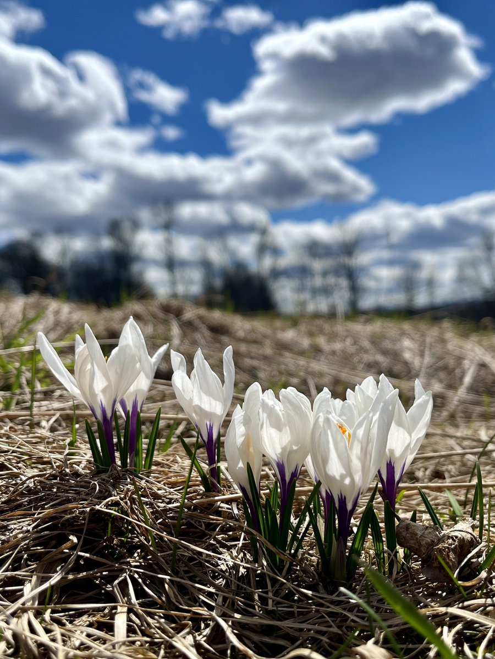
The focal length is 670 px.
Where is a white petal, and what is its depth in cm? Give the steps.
Position in the image: (228, 378)
Edge pixels: (224, 417), (229, 345)
Size in pixels = sqrt((229 - 224)^2 + (417 - 345)^2) = 72 px
Real size: about 2.8 cm
Depth = focal length * real size / size in pixels = 670 * 2.8 / 72 = 26.1 cm
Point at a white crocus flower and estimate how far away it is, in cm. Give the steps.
Position in the image: (350, 451)
Edge pixels: (339, 538), (375, 396)
Size in pixels = sqrt((375 - 339)^2 + (538 - 396)^2) = 146 px
Real size: about 5.0 cm
Depth = focal length * real size / size in pixels = 670 * 5.0 / 146 = 22.9 cm
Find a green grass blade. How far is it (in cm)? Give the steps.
Position in the image: (183, 502)
Edge pixels: (171, 572), (198, 432)
Size in pixels = sqrt((198 - 171)^2 + (572 - 432)^2) = 143 px
Real size: about 5.3 cm
Depth = focal length * real size / size in pixels = 670 * 5.3 / 143 = 24.8 cm
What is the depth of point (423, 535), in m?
0.25
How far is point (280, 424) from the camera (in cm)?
24.0
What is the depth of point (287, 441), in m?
0.24
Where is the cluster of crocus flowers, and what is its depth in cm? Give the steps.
Position in the image: (262, 428)
Edge pixels: (48, 365), (405, 470)
Size in pixels = sqrt((405 - 48)^2 + (470 - 365)^2) = 372 px
Real size: about 13.6 cm
Depth = focal length * real size / size in pixels = 670 * 13.6 / 372 = 24.5 cm
